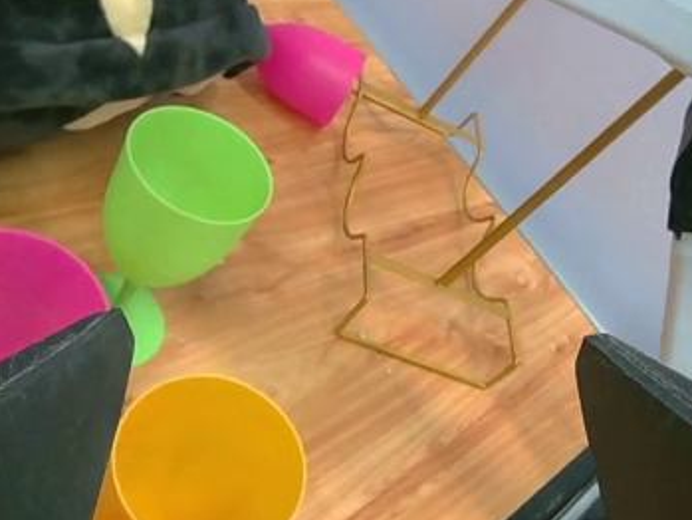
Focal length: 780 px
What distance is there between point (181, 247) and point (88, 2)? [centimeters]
Around 15 cm, point to point.
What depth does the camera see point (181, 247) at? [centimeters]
Somewhere near 41 cm.
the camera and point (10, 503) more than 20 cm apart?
No.
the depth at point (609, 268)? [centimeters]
Estimated at 89 cm.
